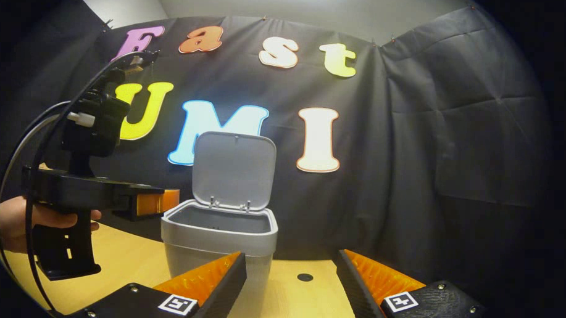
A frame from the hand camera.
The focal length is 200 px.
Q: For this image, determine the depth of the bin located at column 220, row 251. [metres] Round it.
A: 0.26 metres from the camera.
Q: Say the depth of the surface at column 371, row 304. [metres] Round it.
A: About 0.06 metres.
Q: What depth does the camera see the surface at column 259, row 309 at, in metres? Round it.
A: It's about 0.29 metres away.
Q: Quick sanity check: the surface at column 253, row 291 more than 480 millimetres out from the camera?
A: no
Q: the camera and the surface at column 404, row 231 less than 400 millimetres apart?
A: no
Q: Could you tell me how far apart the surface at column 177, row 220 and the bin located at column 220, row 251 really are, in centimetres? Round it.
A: Around 14 centimetres, point to point.
